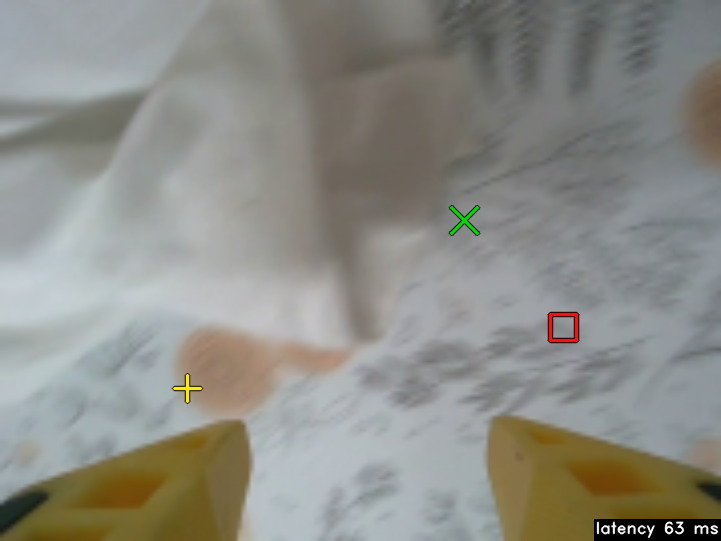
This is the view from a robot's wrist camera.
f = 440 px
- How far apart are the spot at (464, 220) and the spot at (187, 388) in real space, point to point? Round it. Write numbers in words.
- thirteen centimetres
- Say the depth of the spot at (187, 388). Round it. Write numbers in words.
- eighteen centimetres
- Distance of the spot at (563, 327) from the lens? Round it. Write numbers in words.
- seventeen centimetres
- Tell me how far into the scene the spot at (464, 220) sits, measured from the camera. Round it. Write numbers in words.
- seventeen centimetres
